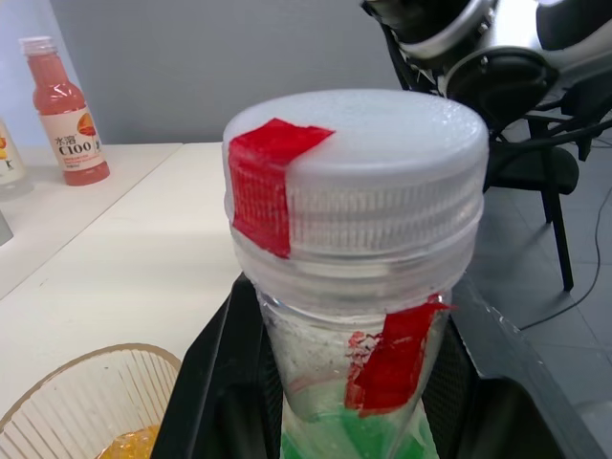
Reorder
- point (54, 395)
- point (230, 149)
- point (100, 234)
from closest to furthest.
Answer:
point (230, 149)
point (54, 395)
point (100, 234)

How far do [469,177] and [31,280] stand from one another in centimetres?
42.2

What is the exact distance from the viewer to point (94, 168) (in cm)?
54.5

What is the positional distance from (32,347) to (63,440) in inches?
6.88

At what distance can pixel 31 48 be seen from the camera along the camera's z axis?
47.3 centimetres

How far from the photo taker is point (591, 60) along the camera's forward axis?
0.691ft

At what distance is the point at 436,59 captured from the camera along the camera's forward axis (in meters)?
0.230

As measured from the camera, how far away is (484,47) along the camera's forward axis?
0.217 m

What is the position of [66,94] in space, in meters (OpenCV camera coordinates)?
(-0.326, -0.186, 0.510)

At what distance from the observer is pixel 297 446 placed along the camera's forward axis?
7.6 cm

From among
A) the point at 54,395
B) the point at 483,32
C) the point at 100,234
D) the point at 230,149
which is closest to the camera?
the point at 230,149

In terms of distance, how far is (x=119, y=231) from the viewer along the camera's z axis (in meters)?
0.428

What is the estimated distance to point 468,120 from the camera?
0.061m

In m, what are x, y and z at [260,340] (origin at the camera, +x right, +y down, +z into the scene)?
(-0.007, 0.018, 0.061)

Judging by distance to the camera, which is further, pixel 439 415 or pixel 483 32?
pixel 483 32

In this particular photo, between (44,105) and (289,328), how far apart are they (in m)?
0.585

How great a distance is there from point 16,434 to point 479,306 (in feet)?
0.537

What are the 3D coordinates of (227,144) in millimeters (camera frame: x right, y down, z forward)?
(-12, -13, 60)

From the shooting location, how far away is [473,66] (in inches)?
8.77

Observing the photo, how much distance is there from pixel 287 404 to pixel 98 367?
126mm

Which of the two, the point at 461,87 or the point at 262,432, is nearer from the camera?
the point at 262,432

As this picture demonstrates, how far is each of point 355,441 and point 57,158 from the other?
1.971ft

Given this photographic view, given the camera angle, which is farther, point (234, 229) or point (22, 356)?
point (22, 356)
